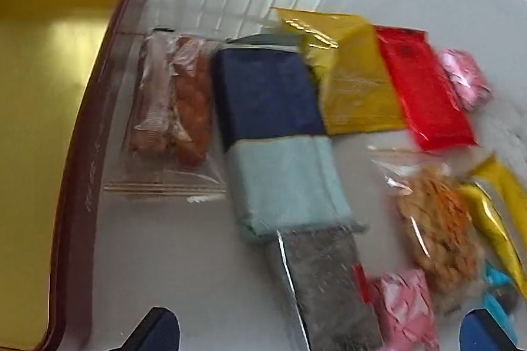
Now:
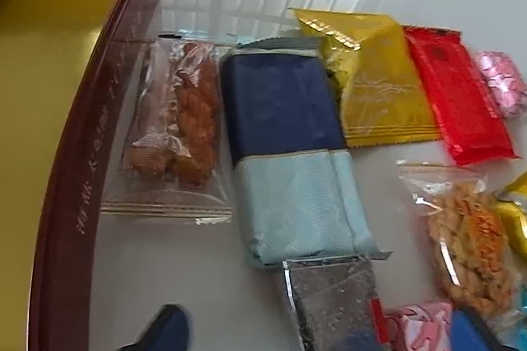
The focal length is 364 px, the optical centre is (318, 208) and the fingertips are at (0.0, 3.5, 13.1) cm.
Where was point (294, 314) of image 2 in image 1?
[287, 279]
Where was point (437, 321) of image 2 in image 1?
[412, 286]
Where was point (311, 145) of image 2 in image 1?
[296, 131]
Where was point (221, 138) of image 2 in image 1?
[213, 124]
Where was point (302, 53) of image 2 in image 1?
[284, 49]
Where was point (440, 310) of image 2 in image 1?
[414, 276]
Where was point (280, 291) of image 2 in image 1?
[271, 260]
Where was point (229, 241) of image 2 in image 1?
[222, 217]
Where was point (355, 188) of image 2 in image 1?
[335, 169]
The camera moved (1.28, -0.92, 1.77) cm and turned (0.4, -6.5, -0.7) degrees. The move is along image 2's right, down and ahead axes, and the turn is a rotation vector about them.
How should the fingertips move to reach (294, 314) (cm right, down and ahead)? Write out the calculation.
Match in image 1: (287, 279)
Lens distortion: small
With the camera's turn undone = (287, 279) rotated by (-0.4, 6.5, 0.7) degrees = (327, 281)
Disparity in x = 327 - 294 = 33 px
Pixels from centre = 327 - 318 = 9 px
Depth = (focal length * move right - pixels from centre * move ahead) / disparity = (364 * 1.28 - 9 * 1.77) / 33 = (465.92 - 15.93) / 33 = 449.99 / 33 = 13.6 cm
Right of the camera = (x - centre x) * depth / focal length = (294 - 318) * 13.6 / 364 = -0.9 cm
Down from the camera = (y - centre y) * depth / focal length = (314 - 208) * 13.6 / 364 = 4.0 cm
From the fingertips = (right, down, depth) - fingertips = (-0.9, 4.0, 13.6) - (0.0, 3.5, 13.1) = (-0.9, 0.5, 0.5) cm
Between the fingers? yes
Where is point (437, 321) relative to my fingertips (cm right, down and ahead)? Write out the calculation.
Match in image 1: (412, 286)
Lens distortion: too large to triangulate
Depth by eye ~ 14.6 cm
Right of the camera ~ 5.1 cm
Down from the camera ~ 4.9 cm
From the fingertips = (right, down, depth) - fingertips = (5.1, 4.9, 14.6) - (0.0, 3.5, 13.1) = (5.1, 1.4, 1.5) cm
Between the fingers? no
